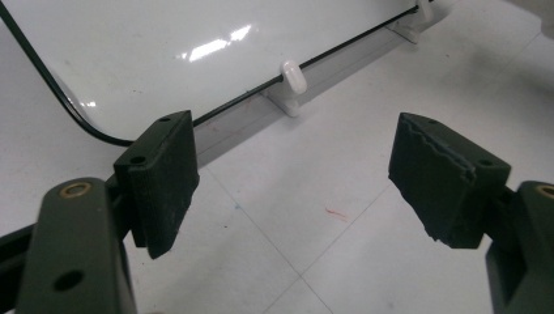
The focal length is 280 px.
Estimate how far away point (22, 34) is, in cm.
11.2
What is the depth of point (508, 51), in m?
0.295
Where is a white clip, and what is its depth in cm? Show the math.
Pixel: (284, 93)
Opposite edges: (280, 108), (300, 68)
Size in pixels = sqrt((300 - 280)^2 + (108 - 68)^2) = 45 px
Real size: about 3.1 cm
Depth = focal length * real size / size in pixels = 280 * 3.1 / 45 = 19.3 cm
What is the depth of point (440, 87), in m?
0.245
